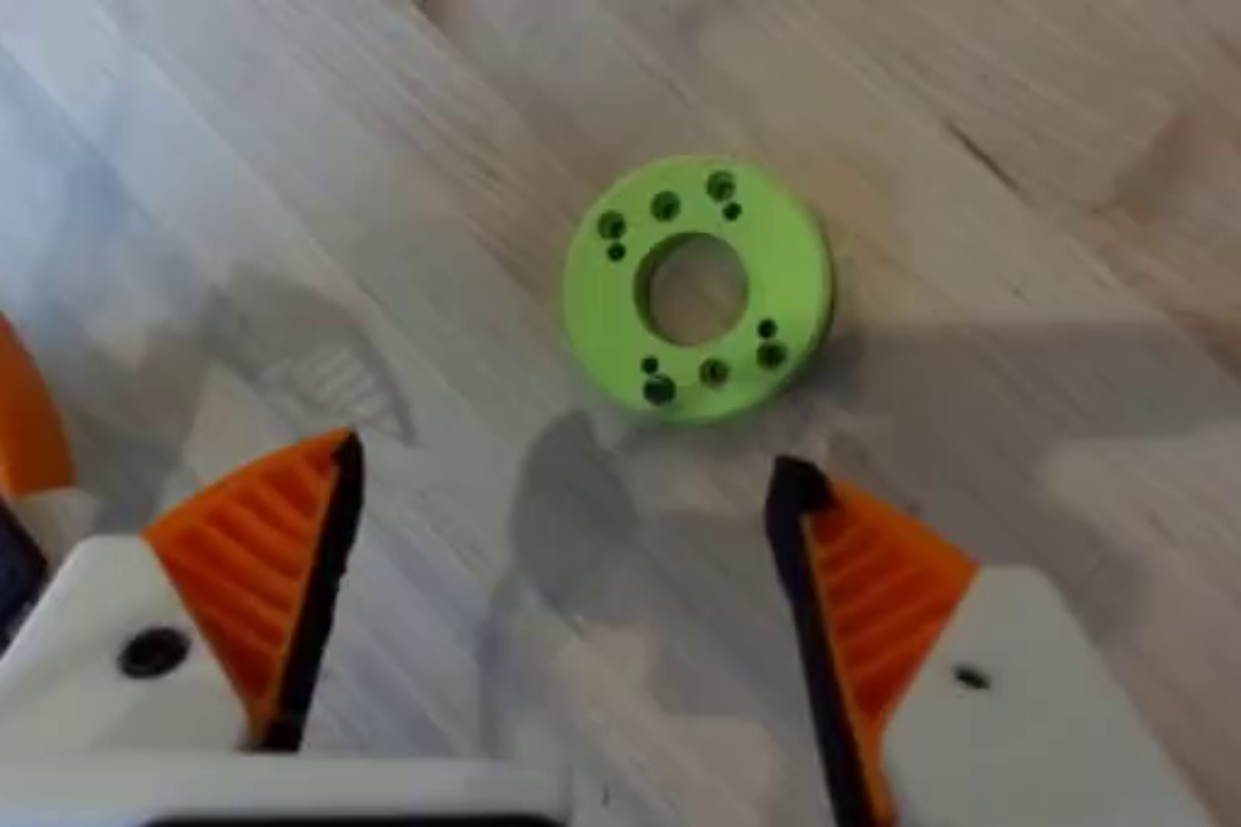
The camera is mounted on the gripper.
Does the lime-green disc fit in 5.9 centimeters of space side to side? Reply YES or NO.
NO

